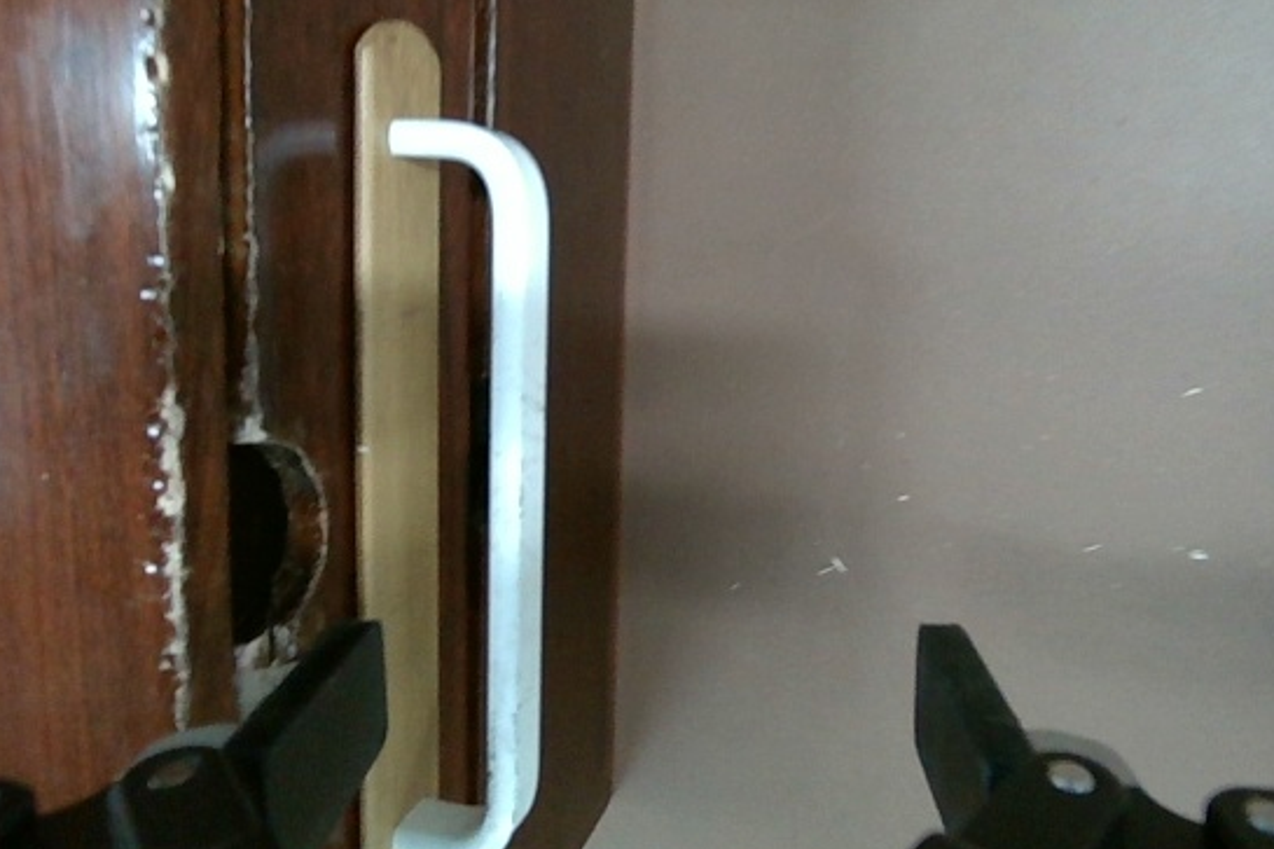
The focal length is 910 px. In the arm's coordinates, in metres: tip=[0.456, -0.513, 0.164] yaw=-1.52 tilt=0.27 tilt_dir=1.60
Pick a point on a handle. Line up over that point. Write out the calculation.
Handle: at (513, 461)
Spot straight below the gripper: (805, 459)
Error right in the picture: about -0.037 m
Error up in the picture: about 0.032 m
Picture right, in the arm's axes = (cos(yaw), sin(yaw)) = (cos(-1.52), sin(-1.52)) = (0.051, -0.999)
Picture up, in the arm's axes = (-sin(yaw), cos(yaw)) = (0.999, 0.051)
Move = error right * picture right + error up * picture up = -0.037 * (0.051, -0.999) + 0.032 * (0.999, 0.051) = (0.030, 0.039) m
New position = tip + move = (0.456, -0.513) + (0.030, 0.039) = (0.486, -0.474) m
Length of the move = sqrt(0.030^2 + 0.039^2) = 0.049 m
Lined up to begin with (within 0.02 m)? 0.049 >= 0.02, so no
